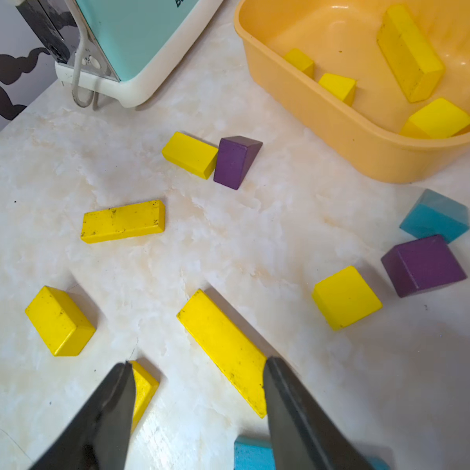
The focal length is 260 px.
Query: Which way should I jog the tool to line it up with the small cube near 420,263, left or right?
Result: Aligning the TCP with the small cube near 420,263 requires a shift to the right.
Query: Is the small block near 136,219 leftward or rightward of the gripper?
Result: From the hand's current position, the small block near 136,219 is to the left.
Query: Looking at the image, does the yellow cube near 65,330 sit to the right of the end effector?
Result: nope
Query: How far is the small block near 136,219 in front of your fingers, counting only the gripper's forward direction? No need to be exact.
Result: Counting only the direction the gripper points, the small block near 136,219 is ahead of the jaw tips by 7 in.
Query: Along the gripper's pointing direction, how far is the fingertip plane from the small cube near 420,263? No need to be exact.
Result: The gripper's remaining advance to be level with the small cube near 420,263 is 3 in.
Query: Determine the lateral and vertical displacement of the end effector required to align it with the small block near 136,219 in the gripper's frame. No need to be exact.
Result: The in-plane displacement from the gripper axis to the small block near 136,219 amounts to 3 in left and 1 in down.
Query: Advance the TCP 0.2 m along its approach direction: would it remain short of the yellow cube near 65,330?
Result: nope
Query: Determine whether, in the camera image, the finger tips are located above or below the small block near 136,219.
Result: The finger tips appear below the small block near 136,219 in the camera image.
